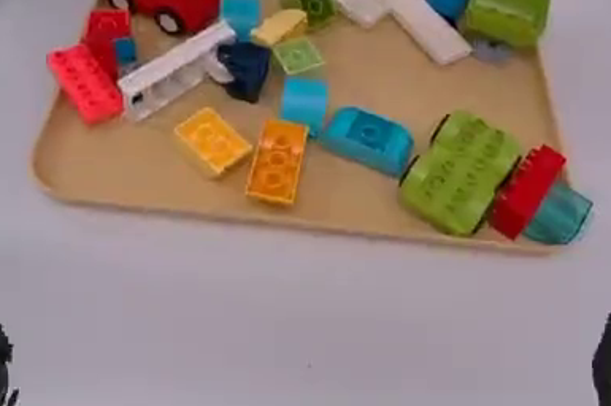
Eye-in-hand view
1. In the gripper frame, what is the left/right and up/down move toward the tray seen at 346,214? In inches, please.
right: 1.1 in, then down: 6.8 in
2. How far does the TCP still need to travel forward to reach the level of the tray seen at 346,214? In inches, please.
approximately 11.4 in
